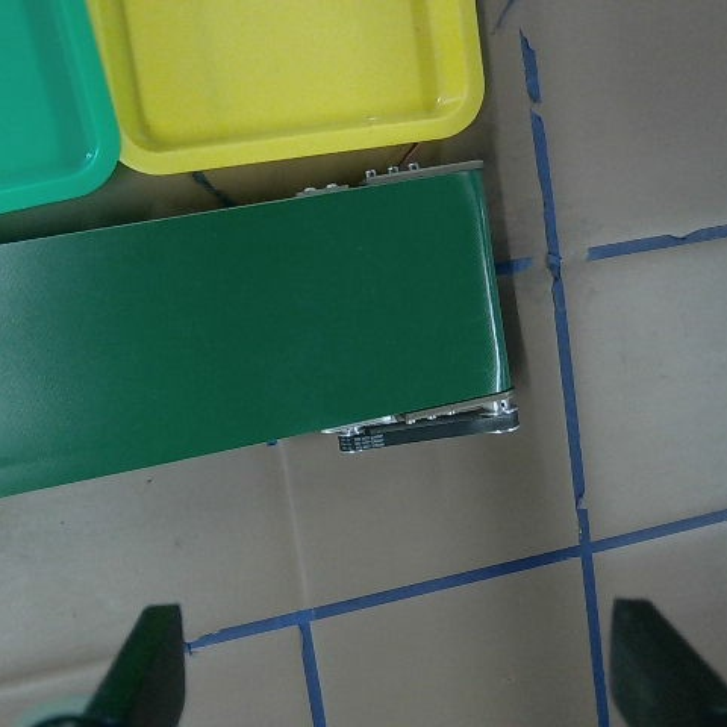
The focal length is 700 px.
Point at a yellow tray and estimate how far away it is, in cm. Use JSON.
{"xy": [218, 82], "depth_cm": 48.5}
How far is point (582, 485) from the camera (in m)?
0.573
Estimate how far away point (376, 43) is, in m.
0.502
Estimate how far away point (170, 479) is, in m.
0.512
